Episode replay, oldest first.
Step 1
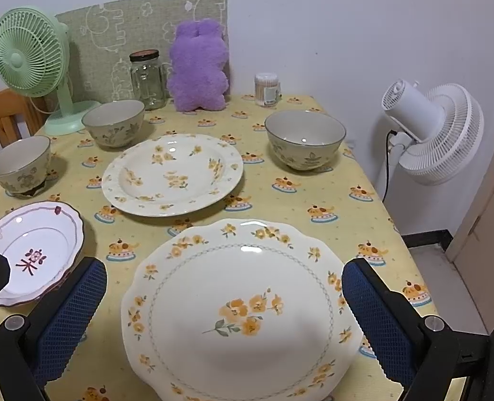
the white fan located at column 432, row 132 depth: 612 mm
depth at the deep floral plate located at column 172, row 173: 447 mm
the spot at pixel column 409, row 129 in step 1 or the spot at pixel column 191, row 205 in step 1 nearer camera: the spot at pixel column 191, row 205 in step 1
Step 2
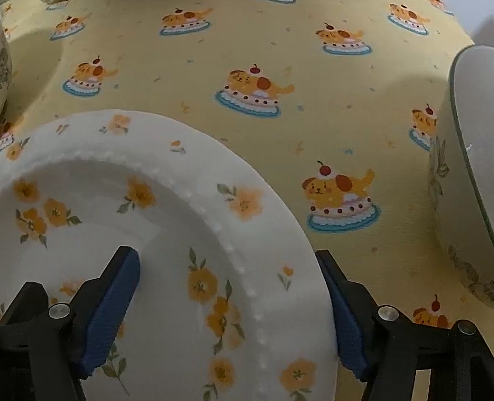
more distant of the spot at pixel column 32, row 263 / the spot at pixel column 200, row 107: the spot at pixel column 200, row 107
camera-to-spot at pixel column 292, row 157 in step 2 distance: 146 mm
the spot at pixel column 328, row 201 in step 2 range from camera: 138 mm
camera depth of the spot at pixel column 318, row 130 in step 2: 151 mm
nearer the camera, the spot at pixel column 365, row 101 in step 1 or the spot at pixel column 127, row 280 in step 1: the spot at pixel column 127, row 280 in step 1
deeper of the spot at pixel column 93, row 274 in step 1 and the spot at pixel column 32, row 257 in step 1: the spot at pixel column 32, row 257 in step 1
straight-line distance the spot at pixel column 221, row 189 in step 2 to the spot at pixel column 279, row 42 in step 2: 126 mm
